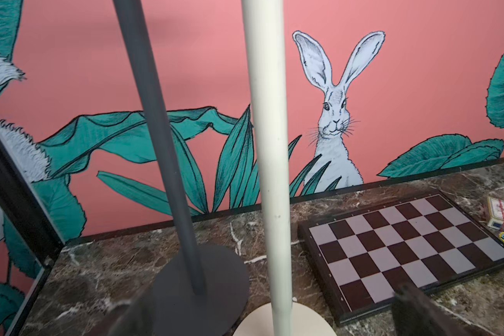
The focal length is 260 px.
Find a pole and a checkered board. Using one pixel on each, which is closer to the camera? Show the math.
Pole: at (265, 81), depth ≈ 12.5 cm
Checkered board: at (415, 240), depth ≈ 39.2 cm
Compare the depths: 12.5 < 39.2
Answer: pole
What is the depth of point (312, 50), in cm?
42.8
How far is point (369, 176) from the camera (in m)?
0.58
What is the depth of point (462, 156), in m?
0.62
